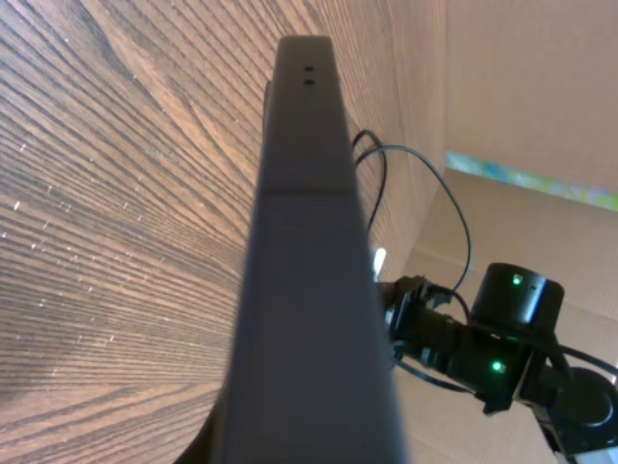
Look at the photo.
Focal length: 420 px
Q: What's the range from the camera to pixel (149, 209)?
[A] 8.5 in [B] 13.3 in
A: A
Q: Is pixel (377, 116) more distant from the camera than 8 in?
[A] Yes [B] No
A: A
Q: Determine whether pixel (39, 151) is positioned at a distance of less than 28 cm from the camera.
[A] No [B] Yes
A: B
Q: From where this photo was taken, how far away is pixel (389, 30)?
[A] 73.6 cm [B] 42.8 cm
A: B
